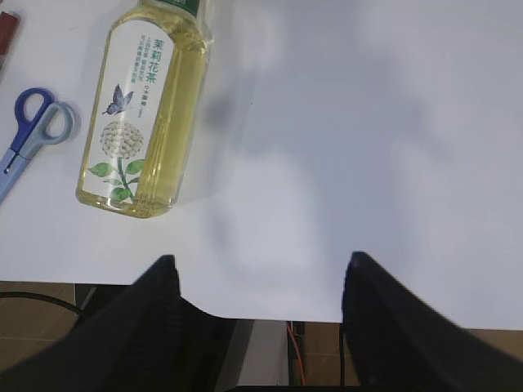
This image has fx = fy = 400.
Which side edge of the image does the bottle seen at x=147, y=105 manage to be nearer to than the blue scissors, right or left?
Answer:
right
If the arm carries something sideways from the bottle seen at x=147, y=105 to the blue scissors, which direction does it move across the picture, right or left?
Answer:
left
